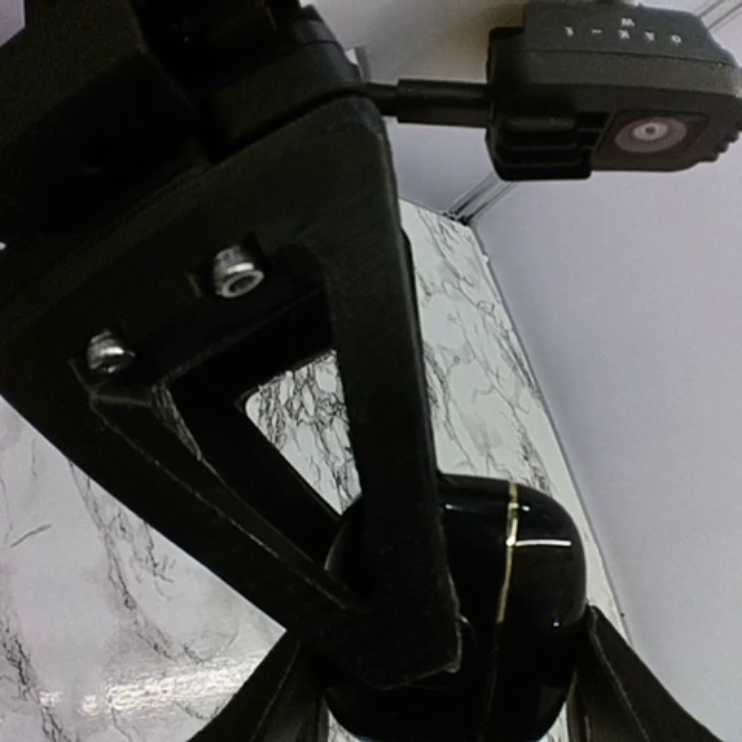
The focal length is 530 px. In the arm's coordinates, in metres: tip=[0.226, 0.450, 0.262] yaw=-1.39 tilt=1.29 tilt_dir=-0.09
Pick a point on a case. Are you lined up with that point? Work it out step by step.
Case: pixel (526, 594)
Where the gripper would land if lowered vertically: (448, 637)
Error right in the picture ≈ -0.006 m (measured parallel to the ground, though from here the point appears right of the landing spot)
Error up in the picture ≈ 0.002 m
Picture right, in the arm's axes = (cos(yaw), sin(yaw)) = (cos(-1.39), sin(-1.39)) = (0.180, -0.984)
Picture up, in the arm's axes = (-sin(yaw), cos(yaw)) = (0.984, 0.180)
Move = error right × picture right + error up × picture up = -0.006 × (0.180, -0.984) + 0.002 × (0.984, 0.180) = (0.001, 0.006) m
Target = tip + move = (0.226, 0.450) + (0.001, 0.006) = (0.227, 0.456) m
Length of the move = √(0.001² + 0.006²) = 0.006 m
Lined up (within 0.02 m)? 0.006 < 0.02, so yes
